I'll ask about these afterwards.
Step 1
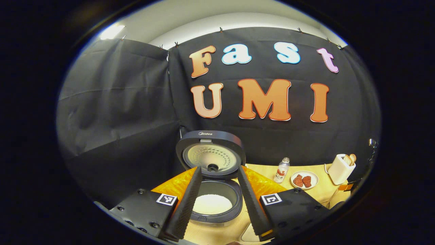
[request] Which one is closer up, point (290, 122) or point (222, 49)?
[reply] Point (290, 122).
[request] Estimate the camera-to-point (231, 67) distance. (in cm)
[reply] ~73.0 cm.
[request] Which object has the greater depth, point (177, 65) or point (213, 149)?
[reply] Point (177, 65).
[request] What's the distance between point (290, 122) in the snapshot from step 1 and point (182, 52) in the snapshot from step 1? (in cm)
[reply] ~131.8 cm.
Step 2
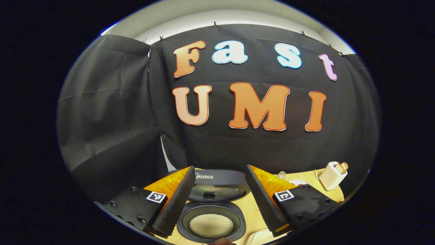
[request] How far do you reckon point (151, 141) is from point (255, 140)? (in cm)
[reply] ~84.2 cm.
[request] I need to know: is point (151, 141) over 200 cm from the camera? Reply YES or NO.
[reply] NO.
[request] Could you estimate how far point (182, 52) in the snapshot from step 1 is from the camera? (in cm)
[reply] ~95.3 cm.
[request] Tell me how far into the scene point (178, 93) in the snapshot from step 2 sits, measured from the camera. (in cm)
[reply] ~77.6 cm.
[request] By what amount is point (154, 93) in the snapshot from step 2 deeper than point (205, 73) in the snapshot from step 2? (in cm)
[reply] ~16.8 cm.
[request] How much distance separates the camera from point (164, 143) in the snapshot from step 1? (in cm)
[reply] ~92.5 cm.
